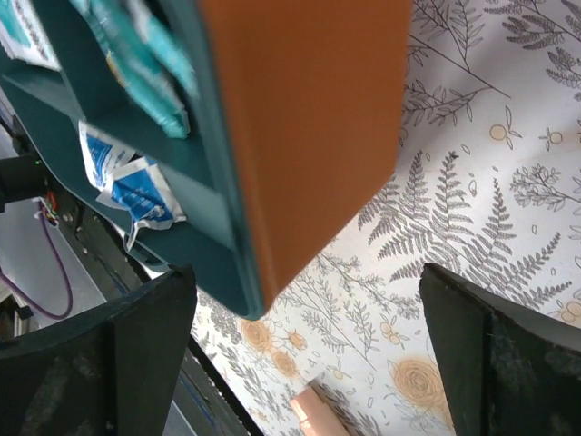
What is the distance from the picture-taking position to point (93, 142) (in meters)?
0.245

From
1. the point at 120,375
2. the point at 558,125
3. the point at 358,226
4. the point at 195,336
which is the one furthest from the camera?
the point at 195,336

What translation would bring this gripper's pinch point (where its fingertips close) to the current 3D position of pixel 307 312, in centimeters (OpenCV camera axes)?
(0.8, 6.3, 19.4)

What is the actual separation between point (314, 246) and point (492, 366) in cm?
10.6

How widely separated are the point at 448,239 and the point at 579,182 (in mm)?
77

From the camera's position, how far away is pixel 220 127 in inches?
4.48

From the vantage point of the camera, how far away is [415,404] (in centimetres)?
29.5

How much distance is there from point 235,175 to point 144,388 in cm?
6.5

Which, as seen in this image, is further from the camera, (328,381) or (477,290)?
(328,381)

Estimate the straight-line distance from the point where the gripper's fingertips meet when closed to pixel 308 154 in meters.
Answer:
0.044

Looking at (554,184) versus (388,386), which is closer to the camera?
(554,184)

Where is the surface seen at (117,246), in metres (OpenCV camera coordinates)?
(-0.231, 0.038, 0.537)

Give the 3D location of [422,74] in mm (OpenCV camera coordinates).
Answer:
(77, -83, 225)

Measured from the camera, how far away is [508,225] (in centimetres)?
21.7

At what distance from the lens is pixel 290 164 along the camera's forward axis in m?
0.144

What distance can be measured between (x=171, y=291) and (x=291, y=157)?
0.061 meters

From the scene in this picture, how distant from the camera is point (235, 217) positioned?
13.6 centimetres

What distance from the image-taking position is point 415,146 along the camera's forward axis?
24.0 centimetres

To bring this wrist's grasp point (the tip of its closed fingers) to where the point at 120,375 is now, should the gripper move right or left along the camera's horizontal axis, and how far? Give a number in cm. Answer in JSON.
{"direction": "left", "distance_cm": 4.6}

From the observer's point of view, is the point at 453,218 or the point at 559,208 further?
the point at 453,218

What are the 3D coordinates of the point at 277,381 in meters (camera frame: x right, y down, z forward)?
(-0.013, 0.167, 0.399)

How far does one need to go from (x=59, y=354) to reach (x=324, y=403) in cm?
32.3

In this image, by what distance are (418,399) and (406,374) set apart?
21 mm

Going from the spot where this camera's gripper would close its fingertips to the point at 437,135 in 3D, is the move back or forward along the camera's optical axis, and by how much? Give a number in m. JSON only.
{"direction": "forward", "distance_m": 0.080}

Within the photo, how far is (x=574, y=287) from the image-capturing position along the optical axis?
0.204 m

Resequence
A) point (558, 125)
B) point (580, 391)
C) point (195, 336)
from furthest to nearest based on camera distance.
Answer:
point (195, 336) → point (558, 125) → point (580, 391)

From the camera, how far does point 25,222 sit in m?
0.753
